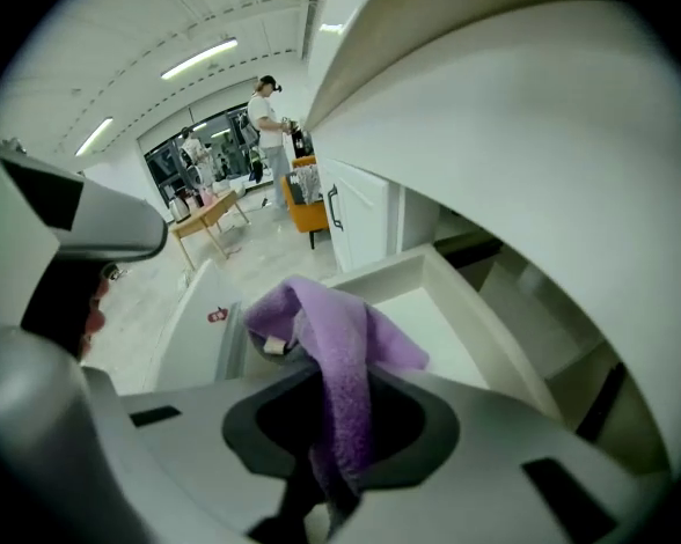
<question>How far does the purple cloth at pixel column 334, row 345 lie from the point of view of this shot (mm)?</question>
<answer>92</answer>
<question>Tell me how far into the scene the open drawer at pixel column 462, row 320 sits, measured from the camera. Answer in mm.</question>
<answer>140</answer>
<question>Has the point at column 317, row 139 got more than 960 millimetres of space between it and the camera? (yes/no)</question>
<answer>no</answer>
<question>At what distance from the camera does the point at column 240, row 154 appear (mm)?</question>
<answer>3253</answer>
